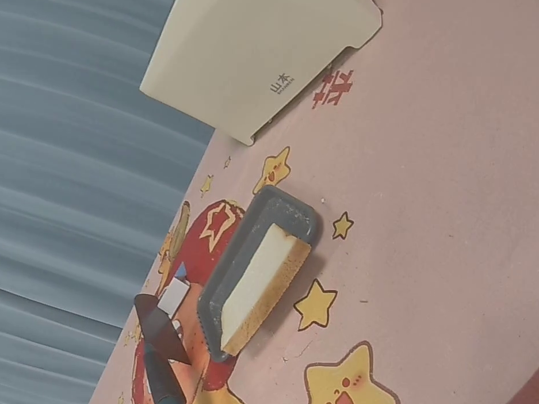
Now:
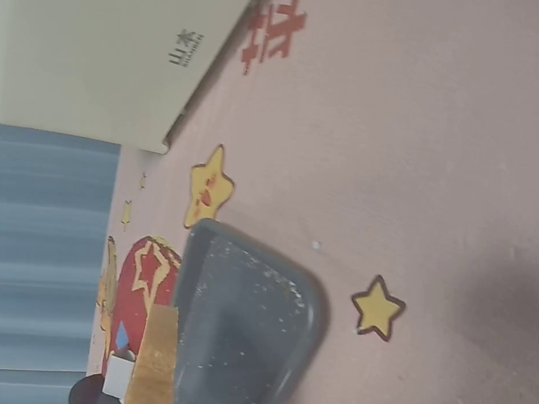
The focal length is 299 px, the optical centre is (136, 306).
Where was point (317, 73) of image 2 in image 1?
[346, 117]
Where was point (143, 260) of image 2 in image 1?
[214, 216]
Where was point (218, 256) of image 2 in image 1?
[271, 209]
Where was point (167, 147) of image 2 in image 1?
[253, 141]
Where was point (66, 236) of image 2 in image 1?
[135, 201]
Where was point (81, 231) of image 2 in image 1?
[149, 200]
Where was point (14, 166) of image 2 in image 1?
[106, 128]
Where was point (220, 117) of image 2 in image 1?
[291, 130]
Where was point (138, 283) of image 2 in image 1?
[206, 232]
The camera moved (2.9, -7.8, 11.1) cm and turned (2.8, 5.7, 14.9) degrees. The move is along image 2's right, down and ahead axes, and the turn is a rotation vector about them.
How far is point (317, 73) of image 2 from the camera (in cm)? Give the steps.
Same point in image 1: (346, 117)
Lens distortion: too large to triangulate
Estimated depth ≈ 9.7 cm
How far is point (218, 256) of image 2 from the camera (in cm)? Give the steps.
Same point in image 1: (271, 209)
Lens distortion: too large to triangulate
Estimated depth ≈ 16.7 cm
